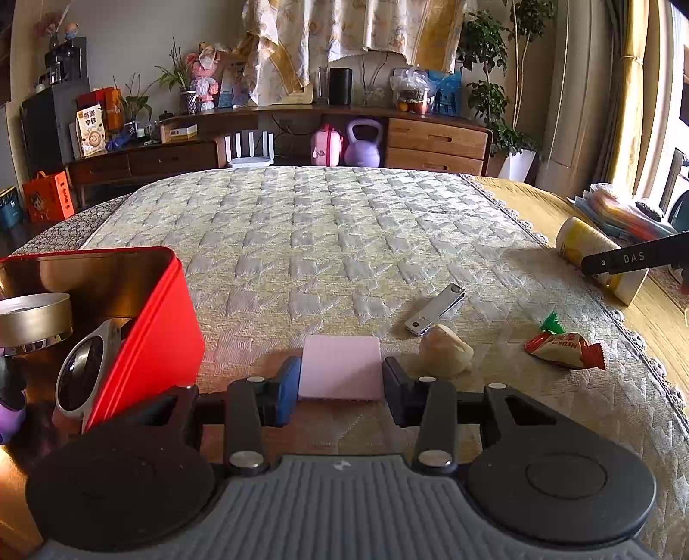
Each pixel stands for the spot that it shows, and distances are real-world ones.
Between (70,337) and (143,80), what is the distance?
6.959 feet

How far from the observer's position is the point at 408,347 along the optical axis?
18.8cm

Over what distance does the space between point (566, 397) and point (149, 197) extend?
1.537 ft

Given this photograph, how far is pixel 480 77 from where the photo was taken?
1343 millimetres

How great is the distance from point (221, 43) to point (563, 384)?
1.998 m

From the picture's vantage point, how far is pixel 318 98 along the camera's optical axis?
1551 mm

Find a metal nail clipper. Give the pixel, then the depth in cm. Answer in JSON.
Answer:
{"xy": [435, 309], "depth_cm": 20.6}

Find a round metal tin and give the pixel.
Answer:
[34, 316]

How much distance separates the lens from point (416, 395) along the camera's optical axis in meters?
0.099

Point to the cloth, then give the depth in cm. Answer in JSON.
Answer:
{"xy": [323, 241], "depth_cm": 28.7}

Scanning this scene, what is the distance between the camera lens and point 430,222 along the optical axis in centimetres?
33.3

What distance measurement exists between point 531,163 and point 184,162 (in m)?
1.881

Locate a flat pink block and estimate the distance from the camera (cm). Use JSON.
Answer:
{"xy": [339, 370], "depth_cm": 14.5}

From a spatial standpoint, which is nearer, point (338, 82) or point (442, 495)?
point (442, 495)

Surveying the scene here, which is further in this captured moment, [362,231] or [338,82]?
[338,82]

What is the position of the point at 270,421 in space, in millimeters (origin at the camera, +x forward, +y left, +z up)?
(95, 23, -43)

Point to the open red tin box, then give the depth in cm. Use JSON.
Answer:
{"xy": [142, 318], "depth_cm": 10.7}

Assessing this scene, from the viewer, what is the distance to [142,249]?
147 millimetres

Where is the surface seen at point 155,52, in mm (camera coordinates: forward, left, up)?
(1325, 1131, 1428)

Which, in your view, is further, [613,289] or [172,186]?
[172,186]

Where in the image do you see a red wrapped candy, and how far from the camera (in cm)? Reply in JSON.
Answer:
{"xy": [564, 344], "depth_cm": 16.5}

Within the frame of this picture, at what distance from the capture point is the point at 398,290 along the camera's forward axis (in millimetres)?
233

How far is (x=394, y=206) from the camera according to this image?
36.0 cm
